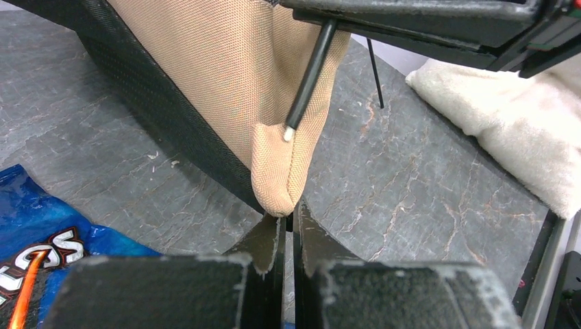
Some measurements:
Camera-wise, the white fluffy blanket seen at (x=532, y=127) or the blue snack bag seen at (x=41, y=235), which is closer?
The blue snack bag is closer.
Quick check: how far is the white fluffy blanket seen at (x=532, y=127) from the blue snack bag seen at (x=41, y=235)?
approx 58.5 cm
